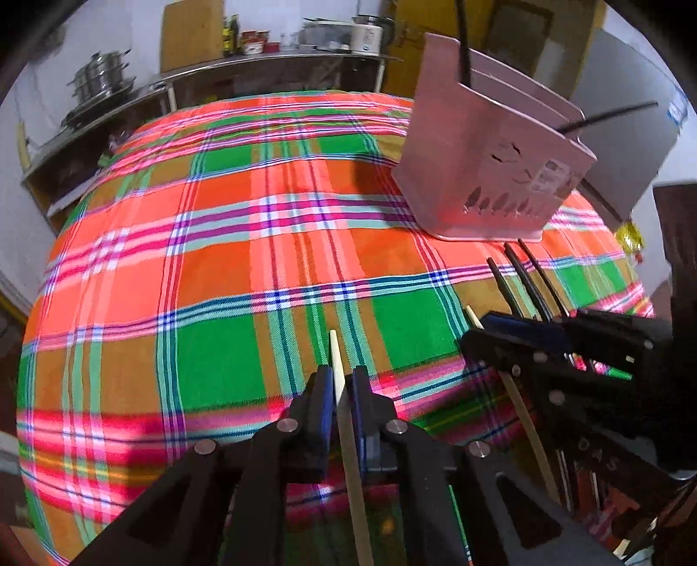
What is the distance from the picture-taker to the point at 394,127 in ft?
0.855

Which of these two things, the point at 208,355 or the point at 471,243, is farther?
the point at 471,243

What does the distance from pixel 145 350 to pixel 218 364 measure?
0.047 m

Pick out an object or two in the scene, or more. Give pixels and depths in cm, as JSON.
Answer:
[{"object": "desk", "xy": [183, 243], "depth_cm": 15.0}]

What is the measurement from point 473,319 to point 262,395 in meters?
0.127

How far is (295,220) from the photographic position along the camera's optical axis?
170 mm

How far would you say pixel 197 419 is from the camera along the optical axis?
10.5 cm

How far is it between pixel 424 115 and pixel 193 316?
20.4 cm

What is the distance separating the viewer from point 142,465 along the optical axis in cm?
8.7

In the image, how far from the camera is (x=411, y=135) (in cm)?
18.2

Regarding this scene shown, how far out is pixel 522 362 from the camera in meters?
0.104

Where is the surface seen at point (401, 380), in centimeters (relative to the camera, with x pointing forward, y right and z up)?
(13.0, 2.8, -3.8)

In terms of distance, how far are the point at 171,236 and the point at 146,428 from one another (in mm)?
124

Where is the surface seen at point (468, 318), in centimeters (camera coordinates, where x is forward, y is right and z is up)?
(15.3, 7.6, -0.8)

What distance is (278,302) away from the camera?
0.139 m

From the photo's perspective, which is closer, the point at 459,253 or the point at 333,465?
the point at 333,465

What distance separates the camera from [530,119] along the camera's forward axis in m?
0.100
